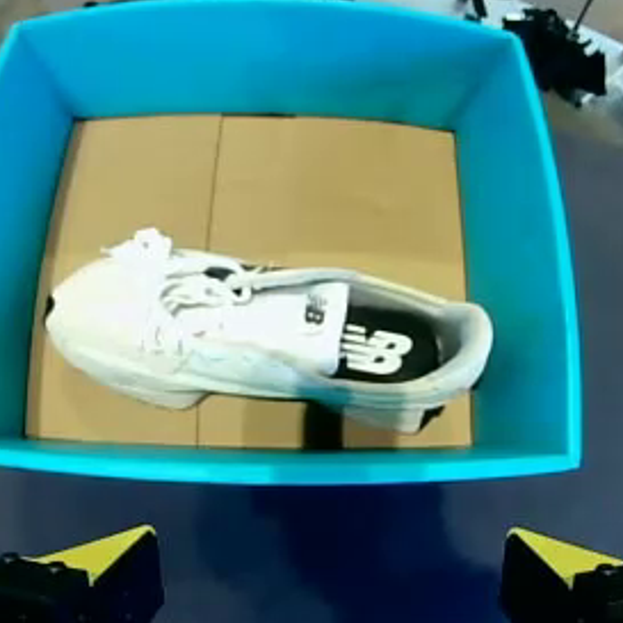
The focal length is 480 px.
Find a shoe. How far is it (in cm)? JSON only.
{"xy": [167, 325], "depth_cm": 26.4}
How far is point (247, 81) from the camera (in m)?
0.335
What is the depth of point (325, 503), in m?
0.349
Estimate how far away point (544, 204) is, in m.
0.262
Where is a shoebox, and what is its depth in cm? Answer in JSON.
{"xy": [197, 65], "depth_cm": 30.9}
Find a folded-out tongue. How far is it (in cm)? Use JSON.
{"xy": [297, 325], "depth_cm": 25.7}
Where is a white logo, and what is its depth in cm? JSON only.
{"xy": [379, 350], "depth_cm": 32.1}
